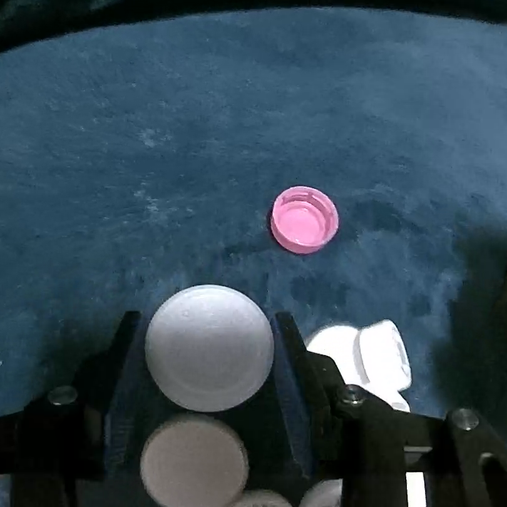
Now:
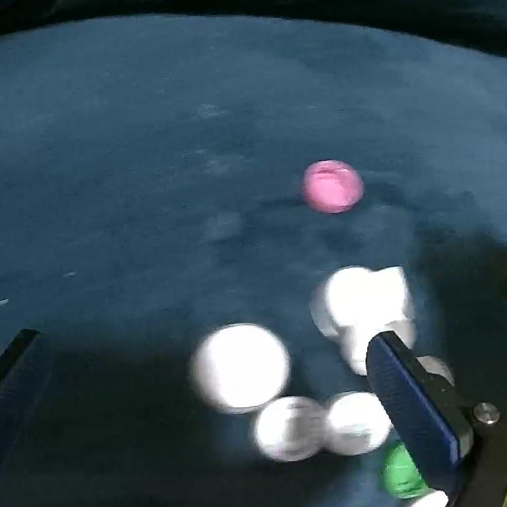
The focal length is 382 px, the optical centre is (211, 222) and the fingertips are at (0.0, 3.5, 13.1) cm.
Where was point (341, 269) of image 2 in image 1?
[321, 328]
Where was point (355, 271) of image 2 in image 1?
[340, 329]
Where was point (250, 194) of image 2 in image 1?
[202, 243]
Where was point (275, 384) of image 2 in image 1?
[236, 481]
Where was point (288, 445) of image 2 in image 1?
out of view
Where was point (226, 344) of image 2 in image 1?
[173, 442]
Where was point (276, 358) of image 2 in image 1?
[234, 455]
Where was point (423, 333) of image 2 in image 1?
[429, 389]
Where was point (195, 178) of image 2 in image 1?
[135, 229]
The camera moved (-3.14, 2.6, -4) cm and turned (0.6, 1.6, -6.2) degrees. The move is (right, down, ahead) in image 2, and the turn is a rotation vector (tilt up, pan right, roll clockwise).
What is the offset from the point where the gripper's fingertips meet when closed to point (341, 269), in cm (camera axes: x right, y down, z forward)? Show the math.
Same point in image 1: (321, 328)
Lens distortion: small
With the camera's turn undone = (321, 328) rotated by (-0.6, -1.6, 6.2) degrees = (298, 342)
Disparity in y = 342 − 269 = 73 px
Pixels from centre = 342 − 222 = 120 px
Depth = (focal length × move down − pixels from centre × move ahead) ÷ disparity = (382 × 2.6 − 120 × (-4)) ÷ 73 = (993.2 − (-480)) ÷ 73 = 1473.2 ÷ 73 = 20.2 cm
Right of the camera ≈ 7.1 cm
Down from the camera ≈ 2.6 cm
Offset = (right, down, depth) − fingertips = (7.1, 2.6, 20.2) − (0.0, 3.5, 13.1) = (7.1, -0.9, 7.1) cm
Is that point where the fingertips would close? no
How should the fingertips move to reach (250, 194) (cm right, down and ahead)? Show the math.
Same point in image 1: (202, 243)
Lens distortion: small
With the camera's turn undone = (202, 243) rotated by (-0.6, -1.6, 6.2) degrees = (189, 245)
Disparity in x = 189 − 250 = -61 px
Pixels from centre = 189 − 211 = -22 px
Depth = (focal length × move right − pixels from centre × move ahead) ÷ disparity = (382 × (-3.14) − (-22) × (-4)) ÷ (-61) = (-1199.48 − 88) ÷ (-61) = -1287.48 ÷ (-61) = 21.1 cm
Right of the camera = (x − centre x) × depth ÷ focal length = (250 − 211) × 21.1 ÷ 382 = 2.2 cm
Down from the camera = (y − centre y) × depth ÷ focal length = (194 − 222) × 21.1 ÷ 382 = -1.5 cm
Offset = (right, down, depth) − fingertips = (2.2, -1.5, 21.1) − (0.0, 3.5, 13.1) = (2.2, -5.0, 8.0) cm
Is that point where the fingertips would close? no
